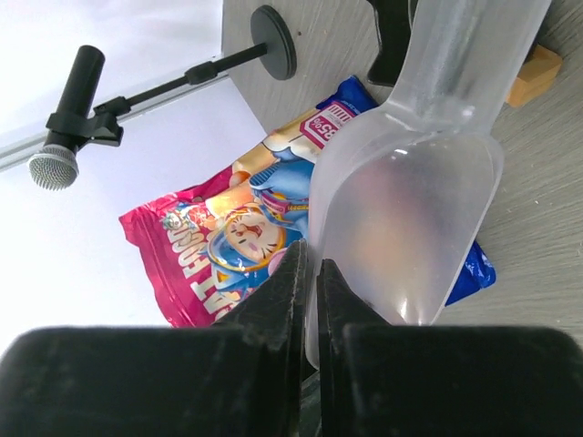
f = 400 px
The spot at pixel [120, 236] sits 0.821 m from the camera.
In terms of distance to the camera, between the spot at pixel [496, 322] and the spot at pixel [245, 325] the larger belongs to the spot at pixel [496, 322].
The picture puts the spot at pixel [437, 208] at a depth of 0.163 m.
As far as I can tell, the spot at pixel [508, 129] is 0.326 m from the camera.
